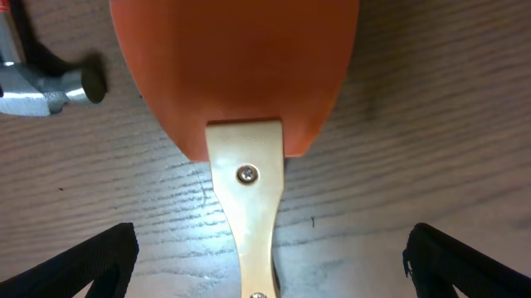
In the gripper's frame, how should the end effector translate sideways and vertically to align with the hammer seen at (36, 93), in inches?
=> 3.8 left and 1.8 up
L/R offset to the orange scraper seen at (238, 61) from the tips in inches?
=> 0.4 left
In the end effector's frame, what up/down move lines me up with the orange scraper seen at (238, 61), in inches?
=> 2.3 up
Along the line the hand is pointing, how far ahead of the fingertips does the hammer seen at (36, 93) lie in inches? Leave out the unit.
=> 1.6
